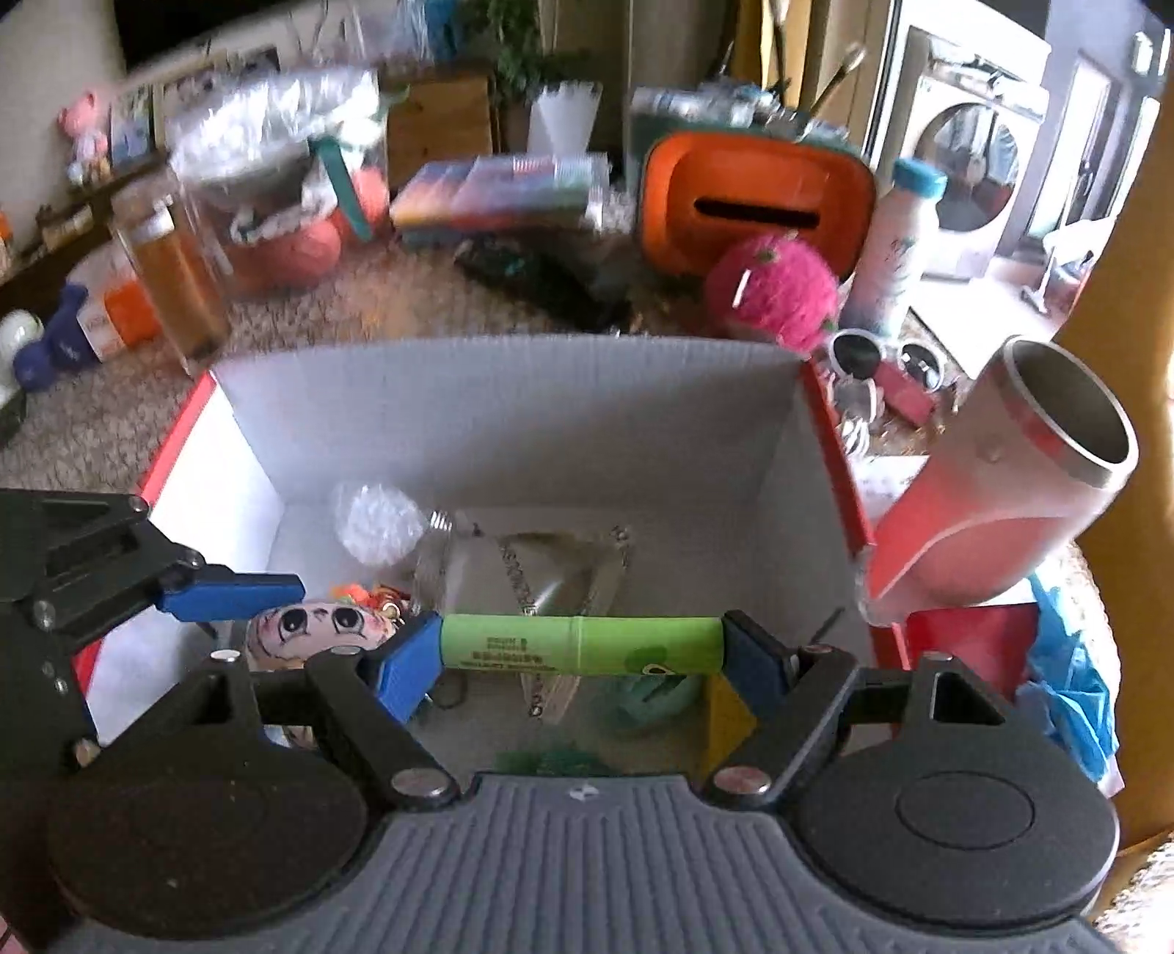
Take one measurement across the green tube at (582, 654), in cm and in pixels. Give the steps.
Actual span ~ 1.6 cm
Edge pixels: (582, 616), (582, 676)
Span in the image = 676 - 616 = 60 px
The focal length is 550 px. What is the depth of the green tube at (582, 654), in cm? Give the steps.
Distance = focal length * actual span / span in the image = 550 * 1.6 / 60 = 14.7 cm
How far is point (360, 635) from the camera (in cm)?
17.2
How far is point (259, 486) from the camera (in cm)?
27.7
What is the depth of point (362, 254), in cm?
49.5
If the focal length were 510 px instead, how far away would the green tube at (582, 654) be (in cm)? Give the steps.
Distance = focal length * actual span / span in the image = 510 * 1.6 / 60 = 13.6 cm
